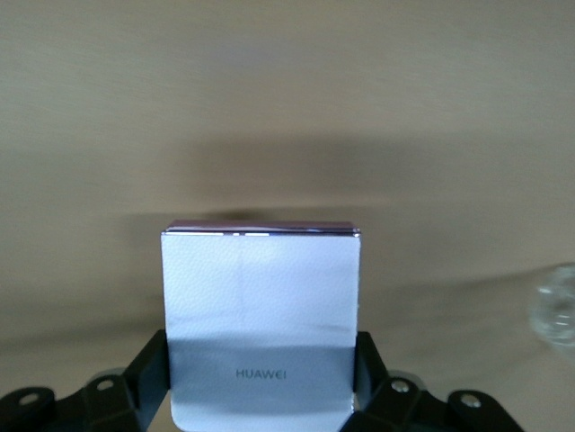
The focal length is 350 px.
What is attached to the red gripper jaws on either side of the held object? The gripper jaws are black rather than red, and round metallic fasteners are visible on them.
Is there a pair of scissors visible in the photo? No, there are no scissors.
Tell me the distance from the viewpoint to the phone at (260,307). about 5.3 inches
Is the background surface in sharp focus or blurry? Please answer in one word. Blurry
